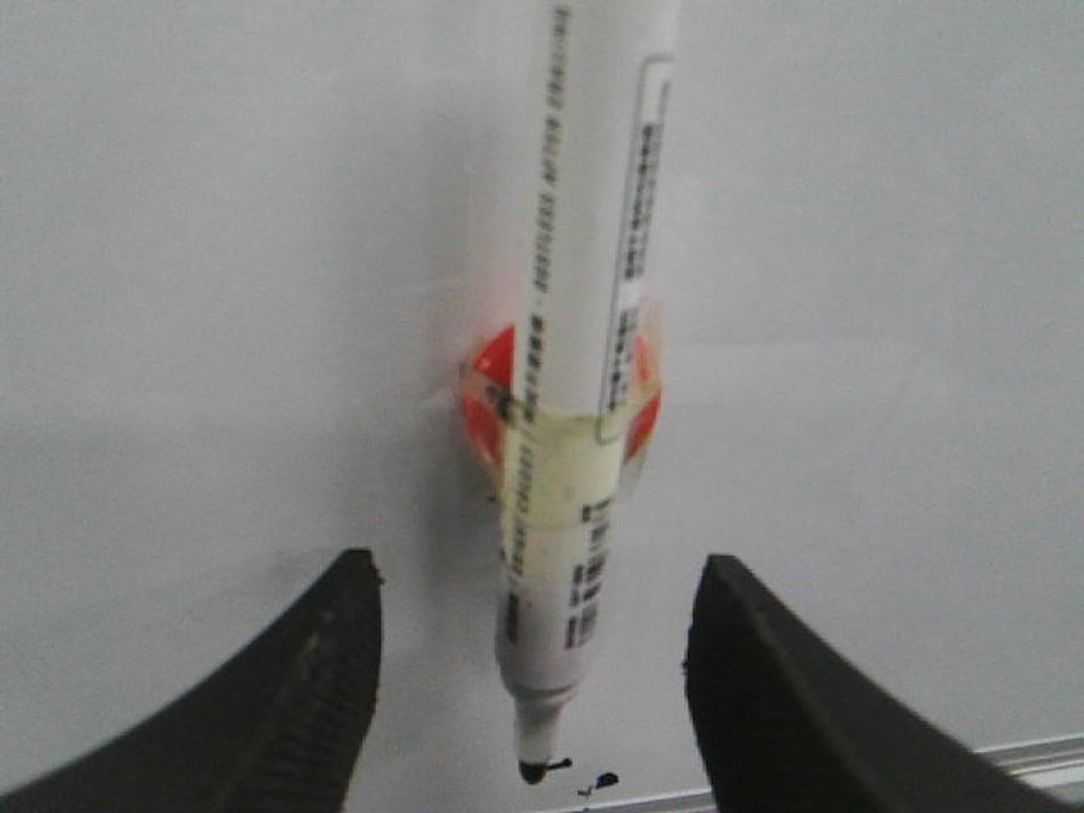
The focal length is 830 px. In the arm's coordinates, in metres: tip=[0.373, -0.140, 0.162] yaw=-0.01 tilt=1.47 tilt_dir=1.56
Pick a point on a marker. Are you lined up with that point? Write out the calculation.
Marker: pixel (576, 339)
Spot straight below the gripper: (539, 610)
Gap right in the image ≈ 0.002 m
Gap up in the image ≈ -0.001 m
Image right, in the arm's axes = (cos(yaw), sin(yaw)) = (cos(-0.01), sin(-0.01)) = (1.000, -0.010)
Image up, in the arm's axes = (-sin(yaw), cos(yaw)) = (0.010, 1.000)
Move = gap right × image right + gap up × image up = 0.002 × (1.000, -0.010) + (-0.001) × (0.010, 1.000) = (0.002, -0.001) m
New position = tip + move = (0.373, -0.140) + (0.002, -0.001) = (0.375, -0.141) m
Length of the move = √(0.002² + (-0.001)²) = 0.002 m
Lined up (within 0.02 m)? 0.002 < 0.02, so yes
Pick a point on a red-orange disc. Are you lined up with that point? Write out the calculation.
Red-orange disc: pixel (630, 387)
Spot straight below the gripper: (539, 610)
Gap right in the image ≈ 0.011 m
Gap up in the image ≈ 0.006 m
Image right, in the arm's axes = (cos(yaw), sin(yaw)) = (cos(-0.01), sin(-0.01)) = (1.000, -0.010)
Image up, in the arm's axes = (-sin(yaw), cos(yaw)) = (0.010, 1.000)
Move = gap right × image right + gap up × image up = 0.011 × (1.000, -0.010) + 0.006 × (0.010, 1.000) = (0.011, 0.006) m
New position = tip + move = (0.373, -0.140) + (0.011, 0.006) = (0.384, -0.134) m
Length of the move = √(0.011² + 0.006²) = 0.013 m
Lined up (within 0.02 m)? 0.013 < 0.02, so yes
